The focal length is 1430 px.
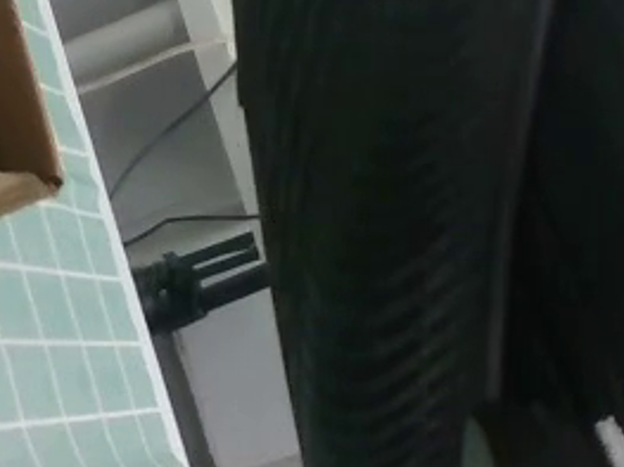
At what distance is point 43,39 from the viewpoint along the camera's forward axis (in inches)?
30.21

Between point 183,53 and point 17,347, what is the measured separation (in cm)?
59.7

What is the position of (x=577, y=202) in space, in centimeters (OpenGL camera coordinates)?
(2.6, 0.3, -14.2)

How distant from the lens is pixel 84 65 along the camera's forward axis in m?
1.20

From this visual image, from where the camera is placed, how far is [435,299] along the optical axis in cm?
14.3

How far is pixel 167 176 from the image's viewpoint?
4.331ft

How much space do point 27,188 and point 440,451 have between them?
0.26 metres

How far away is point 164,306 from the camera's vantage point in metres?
0.95

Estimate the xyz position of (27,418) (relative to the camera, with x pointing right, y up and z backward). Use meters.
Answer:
(-0.120, -0.079, -0.600)

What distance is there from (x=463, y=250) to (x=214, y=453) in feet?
5.81

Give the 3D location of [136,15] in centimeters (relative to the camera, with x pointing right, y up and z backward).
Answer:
(-14.9, 18.7, -120.9)

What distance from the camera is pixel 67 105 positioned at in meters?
0.76

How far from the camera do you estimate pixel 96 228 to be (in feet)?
2.45

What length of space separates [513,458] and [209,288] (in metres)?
0.85

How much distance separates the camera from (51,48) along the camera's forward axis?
769mm

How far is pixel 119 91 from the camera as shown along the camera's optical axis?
3.906ft

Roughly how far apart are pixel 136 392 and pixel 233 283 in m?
0.23
